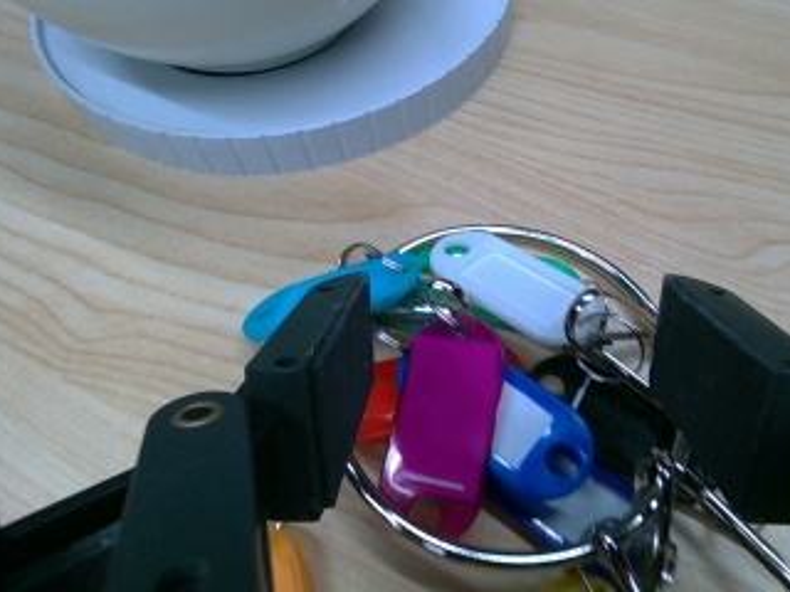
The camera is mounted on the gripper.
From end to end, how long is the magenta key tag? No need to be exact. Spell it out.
Two inches

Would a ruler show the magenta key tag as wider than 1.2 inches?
Nope

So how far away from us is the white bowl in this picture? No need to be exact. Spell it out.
Five inches

